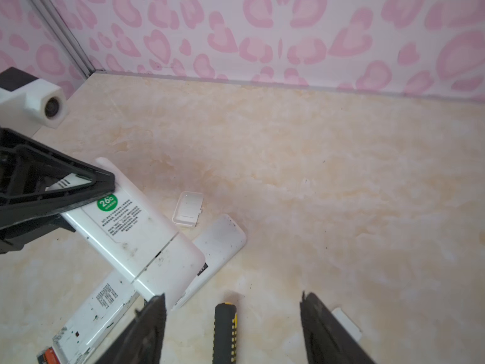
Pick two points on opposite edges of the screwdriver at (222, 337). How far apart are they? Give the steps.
Actual size ~ 2.5 cm
Edge pixels: (213, 337), (236, 338)
Size in the image = sqrt((236 - 213)**2 + (338 - 337)**2) = 23 px
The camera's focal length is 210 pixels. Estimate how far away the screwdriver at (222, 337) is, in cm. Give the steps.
Depth = focal length * actual size / size in the image = 210 * 2.5 / 23 = 22.8 cm
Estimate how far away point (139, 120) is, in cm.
48.0
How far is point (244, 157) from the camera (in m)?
0.381
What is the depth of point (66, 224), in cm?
17.3
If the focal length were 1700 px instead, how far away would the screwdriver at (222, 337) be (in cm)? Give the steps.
Depth = focal length * actual size / size in the image = 1700 * 2.5 / 23 = 184.8 cm
